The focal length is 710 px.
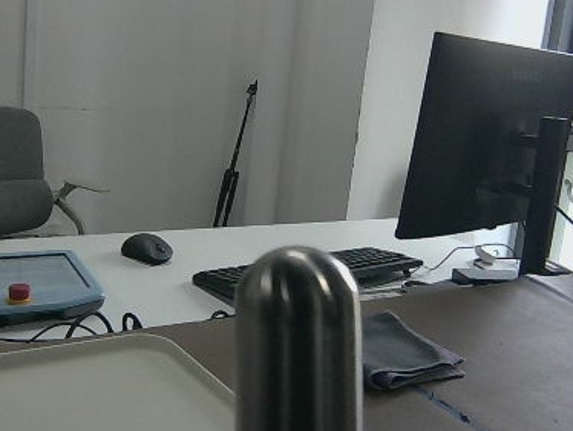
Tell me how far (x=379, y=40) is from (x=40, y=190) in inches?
49.82

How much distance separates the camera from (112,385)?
0.61 m

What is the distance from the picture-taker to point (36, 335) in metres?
0.92

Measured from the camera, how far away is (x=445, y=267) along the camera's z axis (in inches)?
56.67

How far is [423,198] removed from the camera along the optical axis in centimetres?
110.9

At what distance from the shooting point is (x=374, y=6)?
2.35 metres

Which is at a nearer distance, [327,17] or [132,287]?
[132,287]

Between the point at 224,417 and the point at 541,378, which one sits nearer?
the point at 224,417

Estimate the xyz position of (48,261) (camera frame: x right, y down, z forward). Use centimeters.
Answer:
(-38.5, 7.5, 113.8)

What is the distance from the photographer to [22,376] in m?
0.61

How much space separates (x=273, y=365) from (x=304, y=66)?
8.387 ft

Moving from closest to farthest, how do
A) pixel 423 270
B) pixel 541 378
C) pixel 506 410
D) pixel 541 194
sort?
pixel 506 410 < pixel 541 378 < pixel 541 194 < pixel 423 270

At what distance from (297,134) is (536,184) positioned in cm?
149.8

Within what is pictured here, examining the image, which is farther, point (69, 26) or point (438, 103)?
point (69, 26)

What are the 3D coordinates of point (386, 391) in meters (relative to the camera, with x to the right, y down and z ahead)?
(0.092, 0.162, 0.669)

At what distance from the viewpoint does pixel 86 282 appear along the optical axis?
1.06m

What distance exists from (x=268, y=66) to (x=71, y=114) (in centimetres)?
75.3

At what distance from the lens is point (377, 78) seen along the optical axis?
243.6cm

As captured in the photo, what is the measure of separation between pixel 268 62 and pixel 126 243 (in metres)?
1.51

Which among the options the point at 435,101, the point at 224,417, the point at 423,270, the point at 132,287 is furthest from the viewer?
the point at 423,270

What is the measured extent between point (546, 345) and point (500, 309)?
11.4cm

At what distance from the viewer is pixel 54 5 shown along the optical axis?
2.44m

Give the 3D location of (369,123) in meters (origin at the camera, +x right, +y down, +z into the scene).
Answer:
(0.287, -0.318, 2.468)
